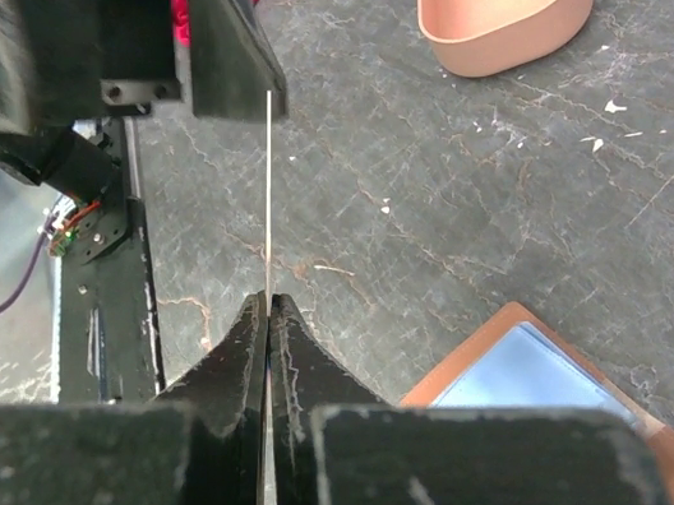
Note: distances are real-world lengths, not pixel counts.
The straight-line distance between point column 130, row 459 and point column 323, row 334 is 33.0 centimetres.
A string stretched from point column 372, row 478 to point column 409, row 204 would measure 34.3 centimetres.
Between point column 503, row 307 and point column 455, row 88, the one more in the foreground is point column 503, row 307.
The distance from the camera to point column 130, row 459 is 3.1 centimetres.
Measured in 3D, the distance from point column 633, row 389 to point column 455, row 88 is 22.4 centimetres.
